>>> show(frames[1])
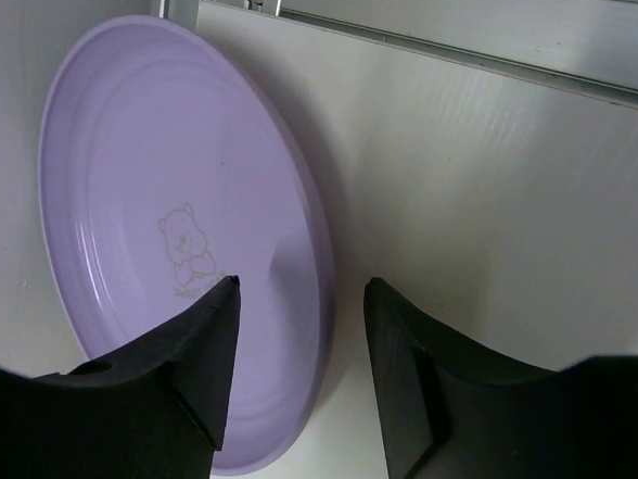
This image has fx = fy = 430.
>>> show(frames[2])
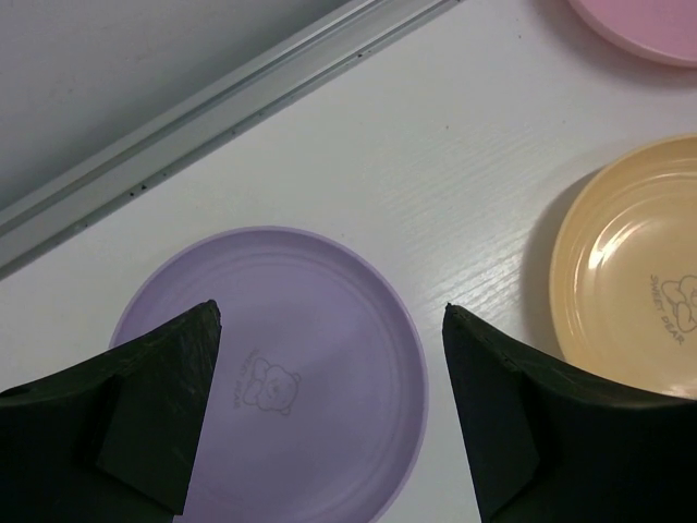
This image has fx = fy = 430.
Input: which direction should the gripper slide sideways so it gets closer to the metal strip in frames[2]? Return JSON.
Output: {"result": "left"}
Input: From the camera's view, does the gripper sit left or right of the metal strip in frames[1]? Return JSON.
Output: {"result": "left"}
